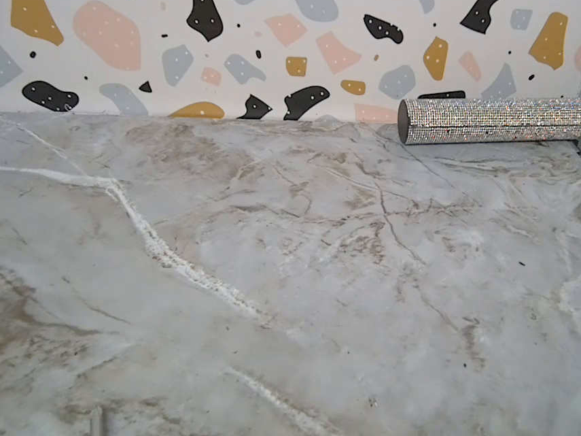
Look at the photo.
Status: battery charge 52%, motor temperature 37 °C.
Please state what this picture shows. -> The picture shows a sparkling cylindrical object lying on a grey marble-patterned surface in front of a backdrop with colourful irregular shapes.
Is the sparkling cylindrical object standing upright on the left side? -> No, it is lying down on the right.
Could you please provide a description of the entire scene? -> A grey, marble-patterned surface with white and brownish veins fills most of the view. Behind it is a white backdrop decorated with irregular shapes in pink, mustard, black and pale blue-grey. A sparkling cylindrical object with a dark end lies at the right, where the surface meets the backdrop.
How far is it from the glittery silver cylinder at column 507, row 121 over to point column 556, row 319? A rough figure will do. -> The direct distance between the glittery silver cylinder at column 507, row 121 and point column 556, row 319 works out to 21 cm.
For this image, determine the depth of point column 556, row 319. A rough figure will do. -> In this image, the depth of point column 556, row 319 is roughly 25 cm.
How far away from the viewer does the glittery silver cylinder at column 507, row 121 sit? A rough figure will do. -> The distance between the camera and the glittery silver cylinder at column 507, row 121 comes out to 40 cm.
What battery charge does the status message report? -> The reported battery charge is 52%.
